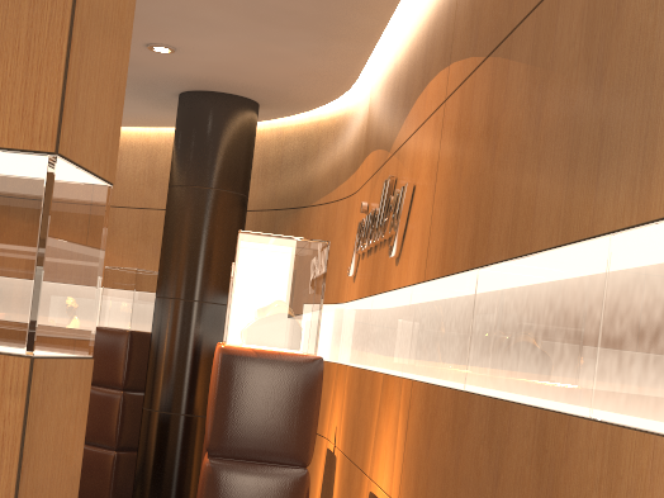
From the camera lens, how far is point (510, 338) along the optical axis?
319 centimetres

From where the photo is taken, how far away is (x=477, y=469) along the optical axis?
3335 millimetres

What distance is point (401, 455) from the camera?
182 inches

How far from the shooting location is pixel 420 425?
4.31m

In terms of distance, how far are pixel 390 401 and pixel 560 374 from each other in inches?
95.7

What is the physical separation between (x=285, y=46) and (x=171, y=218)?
1.97 meters

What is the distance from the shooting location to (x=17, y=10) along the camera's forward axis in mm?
2246

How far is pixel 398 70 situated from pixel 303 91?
6.03 ft

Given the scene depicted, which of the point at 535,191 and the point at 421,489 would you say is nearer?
the point at 535,191

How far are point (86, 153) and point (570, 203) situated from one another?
117cm

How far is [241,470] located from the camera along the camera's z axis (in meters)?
4.77

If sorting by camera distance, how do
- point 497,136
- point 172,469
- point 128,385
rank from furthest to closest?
point 128,385
point 172,469
point 497,136

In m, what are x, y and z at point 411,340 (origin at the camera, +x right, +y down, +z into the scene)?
(0.33, 0.39, 4.78)

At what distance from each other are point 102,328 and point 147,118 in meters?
1.87

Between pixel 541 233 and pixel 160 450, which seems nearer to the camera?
pixel 541 233

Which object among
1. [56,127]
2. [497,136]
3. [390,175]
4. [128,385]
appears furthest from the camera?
[128,385]

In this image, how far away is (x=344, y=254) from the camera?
305 inches

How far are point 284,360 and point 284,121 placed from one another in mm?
4603

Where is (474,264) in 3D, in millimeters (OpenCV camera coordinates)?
(467, 53, 3748)

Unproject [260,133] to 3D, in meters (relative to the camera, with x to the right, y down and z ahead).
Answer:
(-0.60, -0.95, 9.39)

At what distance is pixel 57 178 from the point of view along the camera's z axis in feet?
7.31

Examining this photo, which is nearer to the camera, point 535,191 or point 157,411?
point 535,191

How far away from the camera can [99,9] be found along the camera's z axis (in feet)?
7.81
